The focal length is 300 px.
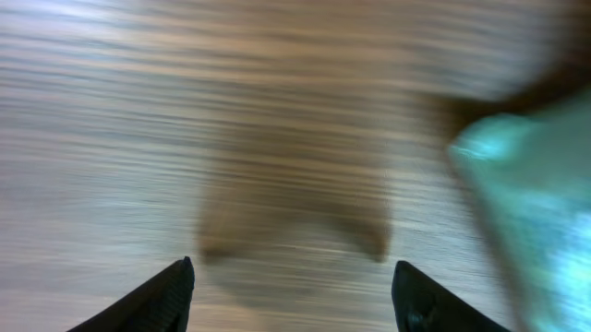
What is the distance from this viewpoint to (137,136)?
0.272ft

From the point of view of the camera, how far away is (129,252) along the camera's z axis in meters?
0.101

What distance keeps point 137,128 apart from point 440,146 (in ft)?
0.277

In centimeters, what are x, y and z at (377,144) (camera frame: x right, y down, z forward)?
(2.4, -0.6, 8.4)

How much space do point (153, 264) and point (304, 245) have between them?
0.172 ft

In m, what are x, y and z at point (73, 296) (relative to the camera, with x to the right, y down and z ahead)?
(-0.081, 0.049, 0.110)

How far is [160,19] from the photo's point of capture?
70mm

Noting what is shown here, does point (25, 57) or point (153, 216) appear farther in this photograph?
point (153, 216)

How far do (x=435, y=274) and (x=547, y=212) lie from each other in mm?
40

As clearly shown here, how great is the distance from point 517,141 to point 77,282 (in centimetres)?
15.1

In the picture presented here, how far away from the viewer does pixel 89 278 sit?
106mm

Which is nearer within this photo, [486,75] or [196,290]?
[486,75]

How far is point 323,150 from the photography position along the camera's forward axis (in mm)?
85

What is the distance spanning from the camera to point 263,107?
7.9cm

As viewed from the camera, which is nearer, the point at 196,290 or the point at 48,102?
the point at 48,102

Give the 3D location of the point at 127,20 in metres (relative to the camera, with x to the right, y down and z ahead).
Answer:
(-0.039, -0.034, 0.070)

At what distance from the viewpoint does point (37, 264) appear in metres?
0.103

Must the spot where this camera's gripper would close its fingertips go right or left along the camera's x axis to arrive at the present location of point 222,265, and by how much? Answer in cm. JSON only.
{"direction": "left", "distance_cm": 2.4}

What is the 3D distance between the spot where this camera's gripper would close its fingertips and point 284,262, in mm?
8

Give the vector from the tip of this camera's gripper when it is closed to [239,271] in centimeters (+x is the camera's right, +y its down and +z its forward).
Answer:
(-1.8, 0.2, 0.9)

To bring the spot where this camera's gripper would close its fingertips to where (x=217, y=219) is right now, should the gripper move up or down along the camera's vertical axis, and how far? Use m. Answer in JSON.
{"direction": "up", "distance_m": 0.018}

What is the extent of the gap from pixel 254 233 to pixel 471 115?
72mm

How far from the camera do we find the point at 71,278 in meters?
0.106

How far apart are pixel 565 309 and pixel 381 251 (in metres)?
0.077

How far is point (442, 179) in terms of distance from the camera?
88mm
